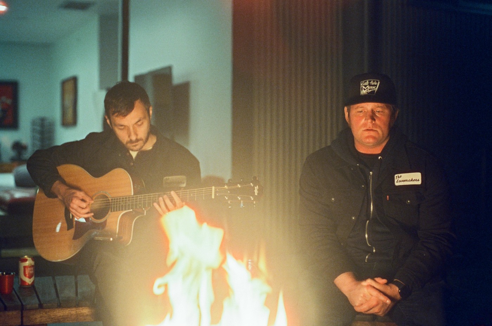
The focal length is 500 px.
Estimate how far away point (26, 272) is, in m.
2.924
